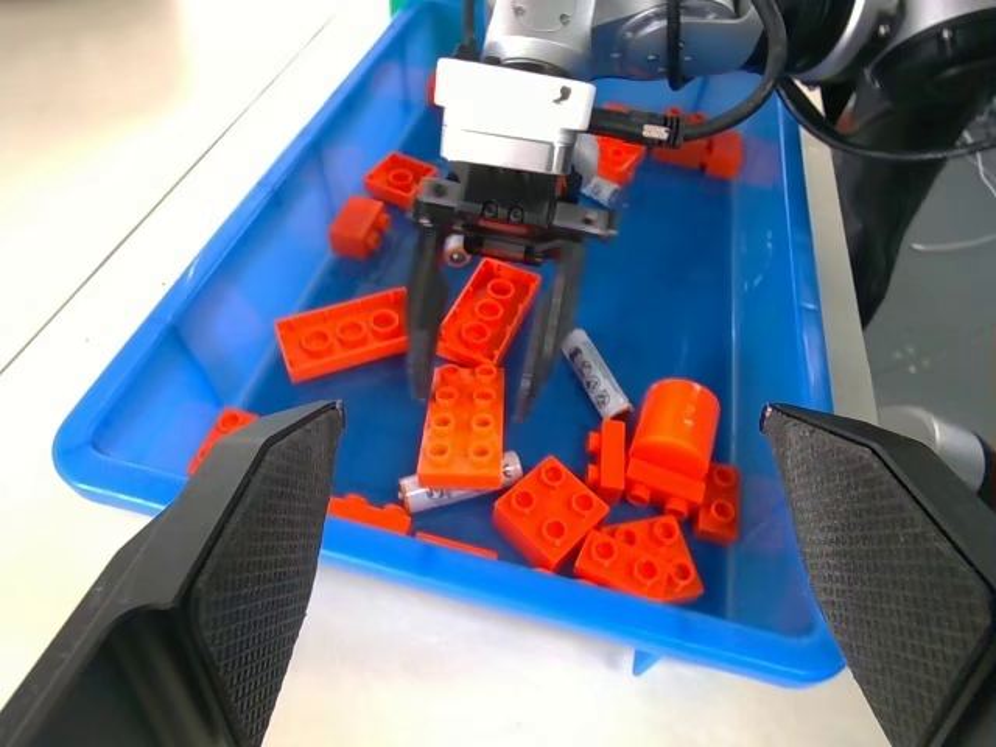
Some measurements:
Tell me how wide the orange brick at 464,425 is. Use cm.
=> 2.9
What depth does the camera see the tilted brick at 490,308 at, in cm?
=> 27.6
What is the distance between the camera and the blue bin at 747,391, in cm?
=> 25.2
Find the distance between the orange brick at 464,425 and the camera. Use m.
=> 0.229
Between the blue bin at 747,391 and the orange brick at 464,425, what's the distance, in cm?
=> 11.8
